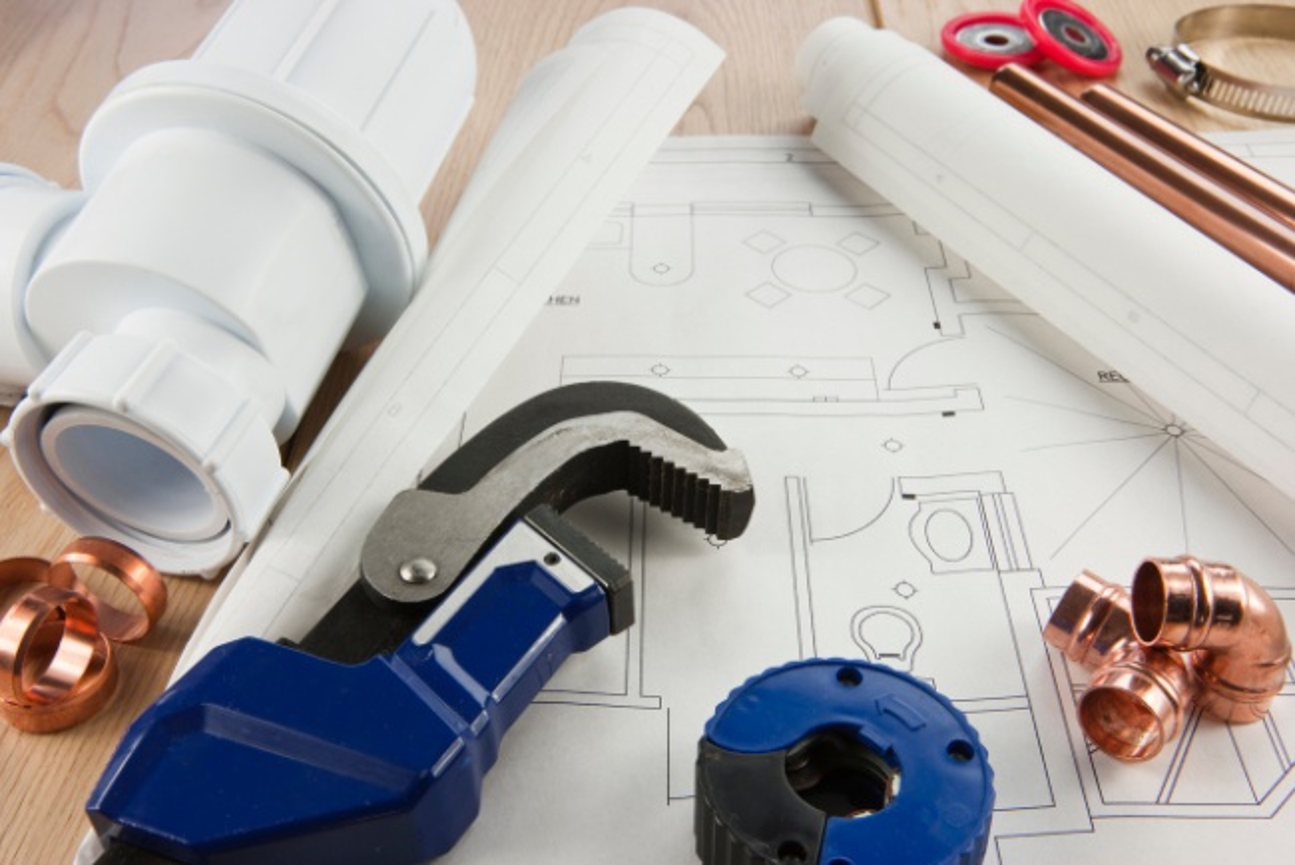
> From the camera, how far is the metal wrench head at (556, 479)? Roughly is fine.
Approx. 39 cm
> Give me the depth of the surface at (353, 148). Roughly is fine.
Approx. 41 cm
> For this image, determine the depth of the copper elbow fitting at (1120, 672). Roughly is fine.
Approx. 37 cm
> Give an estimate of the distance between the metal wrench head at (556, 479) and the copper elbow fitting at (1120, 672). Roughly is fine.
Approx. 11 cm
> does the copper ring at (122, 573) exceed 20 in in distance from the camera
No
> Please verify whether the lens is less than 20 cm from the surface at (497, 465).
No
